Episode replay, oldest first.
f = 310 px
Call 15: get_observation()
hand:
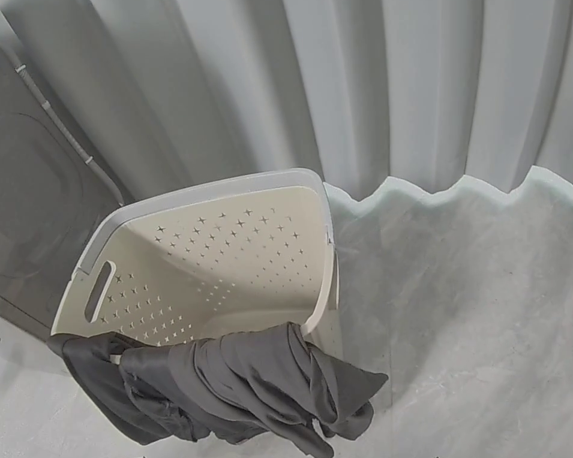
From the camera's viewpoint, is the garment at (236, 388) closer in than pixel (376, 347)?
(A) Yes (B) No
A
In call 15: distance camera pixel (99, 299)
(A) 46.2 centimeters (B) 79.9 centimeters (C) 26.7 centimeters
A
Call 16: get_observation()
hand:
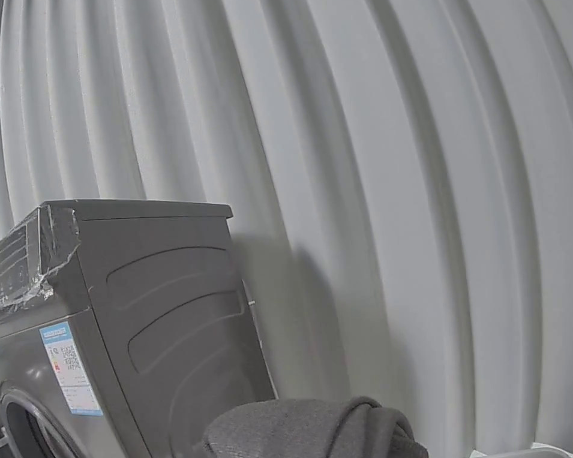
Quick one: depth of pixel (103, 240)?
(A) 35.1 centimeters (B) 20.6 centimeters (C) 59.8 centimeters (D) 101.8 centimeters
A
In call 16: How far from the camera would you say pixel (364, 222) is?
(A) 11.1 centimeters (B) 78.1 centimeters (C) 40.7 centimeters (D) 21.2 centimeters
B
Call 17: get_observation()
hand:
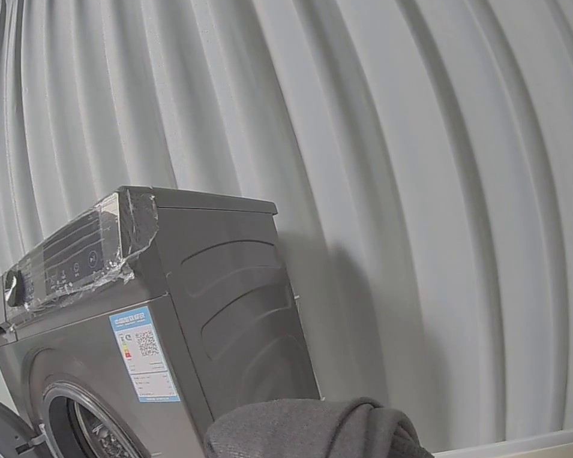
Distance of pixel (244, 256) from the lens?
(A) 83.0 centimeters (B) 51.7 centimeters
B
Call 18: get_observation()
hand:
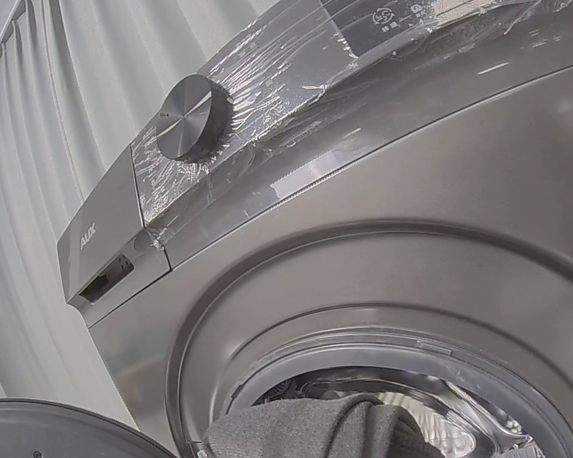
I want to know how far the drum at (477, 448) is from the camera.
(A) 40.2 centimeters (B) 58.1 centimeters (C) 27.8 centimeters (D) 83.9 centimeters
A
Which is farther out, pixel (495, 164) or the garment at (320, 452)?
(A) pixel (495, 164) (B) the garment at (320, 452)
A
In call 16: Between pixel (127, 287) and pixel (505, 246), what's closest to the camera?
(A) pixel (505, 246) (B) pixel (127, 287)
B
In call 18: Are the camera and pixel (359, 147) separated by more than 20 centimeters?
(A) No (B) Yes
A
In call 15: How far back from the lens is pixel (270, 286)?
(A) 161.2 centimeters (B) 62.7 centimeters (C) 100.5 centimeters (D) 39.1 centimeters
B
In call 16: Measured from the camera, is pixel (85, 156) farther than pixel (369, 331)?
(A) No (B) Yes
B
